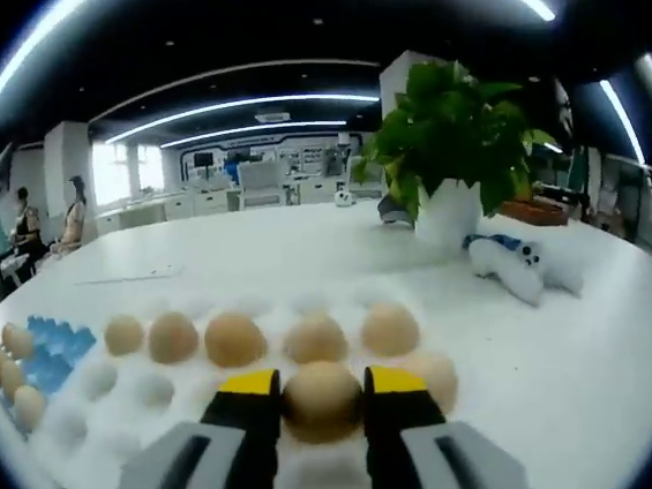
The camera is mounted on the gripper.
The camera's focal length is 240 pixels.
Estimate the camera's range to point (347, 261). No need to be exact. 36 centimeters.
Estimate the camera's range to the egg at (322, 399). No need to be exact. 9 centimeters.
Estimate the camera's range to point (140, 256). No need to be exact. 43 centimeters.
